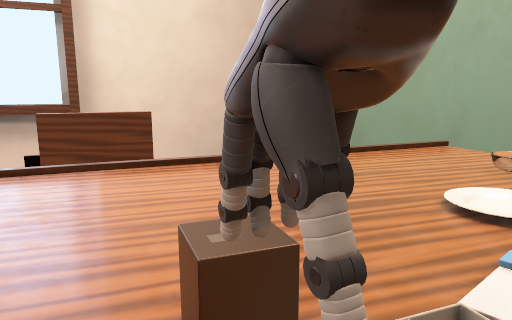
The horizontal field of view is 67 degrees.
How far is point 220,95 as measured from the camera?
13.517ft

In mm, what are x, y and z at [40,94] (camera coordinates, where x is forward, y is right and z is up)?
(3407, -1898, 577)

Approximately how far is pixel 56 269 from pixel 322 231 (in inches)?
20.50

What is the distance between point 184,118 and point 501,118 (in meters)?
2.908

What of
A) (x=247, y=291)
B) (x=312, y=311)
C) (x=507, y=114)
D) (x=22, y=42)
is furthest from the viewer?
(x=22, y=42)

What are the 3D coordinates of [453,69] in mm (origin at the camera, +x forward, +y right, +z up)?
(2078, 1061, 486)

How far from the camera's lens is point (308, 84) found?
0.452 feet

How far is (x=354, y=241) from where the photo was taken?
0.140 meters

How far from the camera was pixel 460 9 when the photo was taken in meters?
2.014

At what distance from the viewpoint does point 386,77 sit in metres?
0.163

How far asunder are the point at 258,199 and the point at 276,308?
10.1 centimetres

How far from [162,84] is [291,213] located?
3.839 meters

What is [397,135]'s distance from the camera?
8.239 ft

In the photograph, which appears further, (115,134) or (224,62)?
(224,62)

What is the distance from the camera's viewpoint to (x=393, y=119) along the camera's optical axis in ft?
8.321

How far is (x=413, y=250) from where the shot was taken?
60.1 centimetres

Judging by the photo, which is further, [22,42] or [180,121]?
[180,121]

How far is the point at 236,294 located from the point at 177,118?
3833mm

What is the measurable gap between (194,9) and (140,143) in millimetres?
2378

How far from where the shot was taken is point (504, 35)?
1.805 m

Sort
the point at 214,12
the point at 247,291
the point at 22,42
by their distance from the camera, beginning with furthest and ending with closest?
the point at 214,12, the point at 22,42, the point at 247,291

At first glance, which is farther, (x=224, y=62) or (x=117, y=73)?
(x=224, y=62)

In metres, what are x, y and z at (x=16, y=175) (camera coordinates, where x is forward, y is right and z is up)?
(1.122, -0.694, -0.045)
